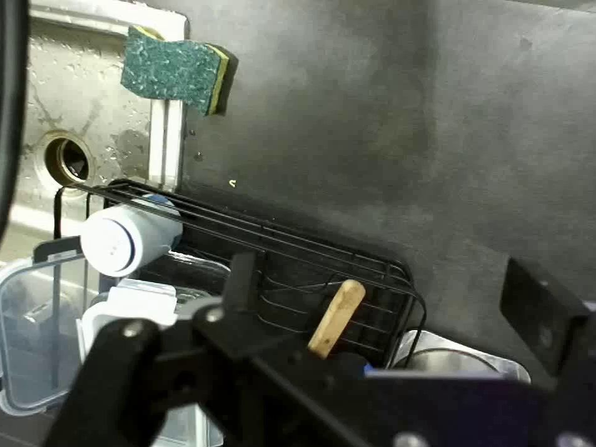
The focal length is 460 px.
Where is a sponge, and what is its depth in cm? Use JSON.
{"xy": [173, 70], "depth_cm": 50.4}
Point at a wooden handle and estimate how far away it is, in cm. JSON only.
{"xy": [338, 317], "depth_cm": 50.4}
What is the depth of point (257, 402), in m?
0.096
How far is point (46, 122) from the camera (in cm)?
76.1
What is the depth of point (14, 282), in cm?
48.1
